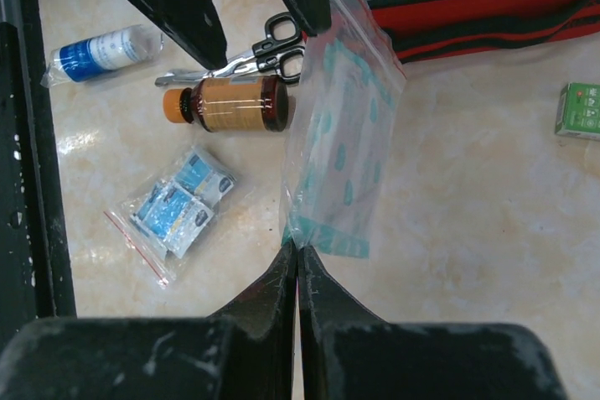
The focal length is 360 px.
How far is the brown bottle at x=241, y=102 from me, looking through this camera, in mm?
Roughly 276 millimeters from the viewpoint.
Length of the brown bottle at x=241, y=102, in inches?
4.0 inches end to end.
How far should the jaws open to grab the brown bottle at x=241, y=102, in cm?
About 3.9 centimeters across.
